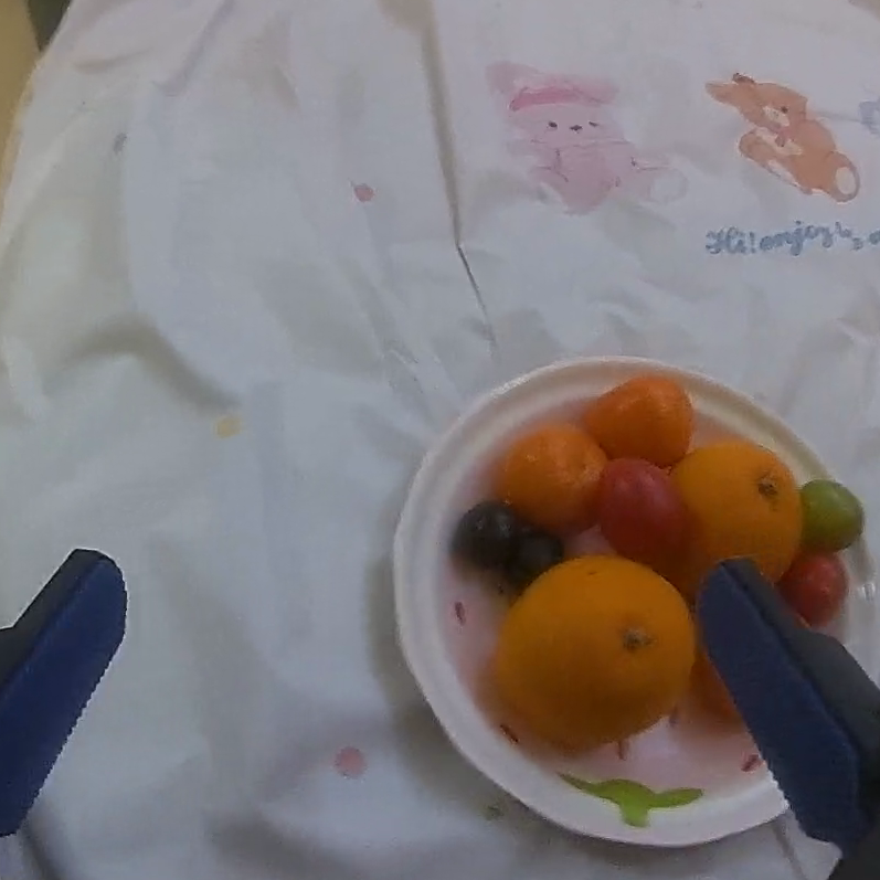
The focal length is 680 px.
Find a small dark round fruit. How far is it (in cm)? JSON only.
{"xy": [488, 531], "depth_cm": 23.5}
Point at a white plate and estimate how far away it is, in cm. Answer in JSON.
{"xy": [451, 611], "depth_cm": 22.6}
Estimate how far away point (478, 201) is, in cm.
36.7
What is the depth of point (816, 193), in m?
0.397
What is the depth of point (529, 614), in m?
0.202
